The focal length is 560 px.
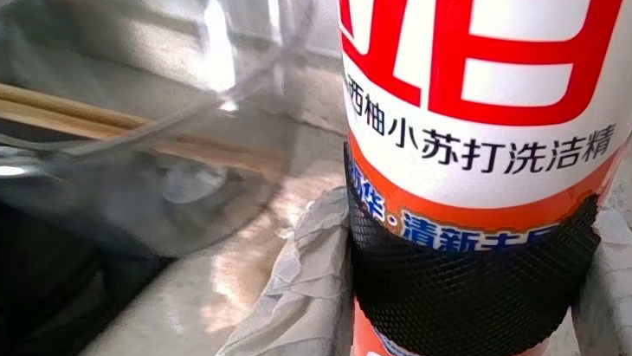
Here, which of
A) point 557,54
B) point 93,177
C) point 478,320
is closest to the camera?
point 557,54

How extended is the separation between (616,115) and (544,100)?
0.016 meters

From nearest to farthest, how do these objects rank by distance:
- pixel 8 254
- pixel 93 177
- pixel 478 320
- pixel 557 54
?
pixel 557 54
pixel 478 320
pixel 93 177
pixel 8 254

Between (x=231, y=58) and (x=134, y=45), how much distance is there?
95 millimetres

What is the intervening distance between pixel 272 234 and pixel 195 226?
35mm

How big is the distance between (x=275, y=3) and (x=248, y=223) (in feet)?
0.355

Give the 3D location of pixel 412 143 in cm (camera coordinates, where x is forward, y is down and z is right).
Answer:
(8.4, -0.5, 1.5)

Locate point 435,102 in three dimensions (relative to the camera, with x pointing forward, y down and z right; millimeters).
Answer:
(77, -10, 17)

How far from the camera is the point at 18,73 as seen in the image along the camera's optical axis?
0.342 m

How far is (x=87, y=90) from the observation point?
400 mm

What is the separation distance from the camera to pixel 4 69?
0.332m

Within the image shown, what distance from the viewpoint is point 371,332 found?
122 mm

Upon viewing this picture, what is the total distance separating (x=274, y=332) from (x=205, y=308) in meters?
0.172

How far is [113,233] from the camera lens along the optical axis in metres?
0.265

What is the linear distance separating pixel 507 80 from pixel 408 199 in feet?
0.091

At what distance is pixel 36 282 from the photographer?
29.2 cm

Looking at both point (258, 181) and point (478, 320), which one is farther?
point (258, 181)

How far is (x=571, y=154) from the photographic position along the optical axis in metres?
0.080

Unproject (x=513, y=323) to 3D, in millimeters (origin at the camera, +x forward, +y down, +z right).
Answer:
(103, 28, 38)

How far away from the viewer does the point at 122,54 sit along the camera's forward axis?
428 millimetres

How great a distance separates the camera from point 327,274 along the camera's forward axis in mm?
106

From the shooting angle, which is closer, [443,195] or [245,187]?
[443,195]

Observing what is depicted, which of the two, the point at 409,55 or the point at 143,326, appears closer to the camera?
the point at 409,55
